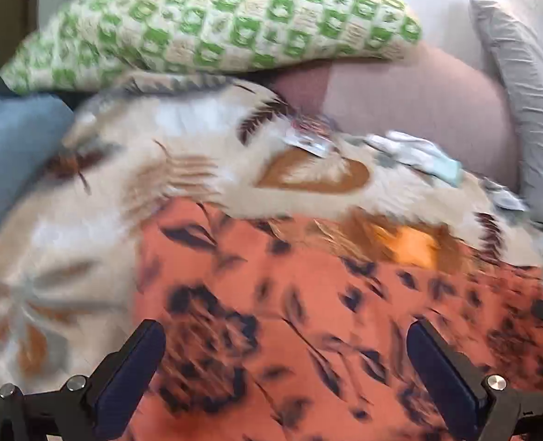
In the depth comparison of the green checked pillow @ (x=210, y=22) and the point at (x=83, y=315), the closer one is the point at (x=83, y=315).
The range offset of the cream leaf-patterned blanket @ (x=192, y=162) beyond the point at (x=162, y=242) is 5.5 inches.
For the point at (x=326, y=256) versus the point at (x=235, y=188), closer to the camera is the point at (x=326, y=256).
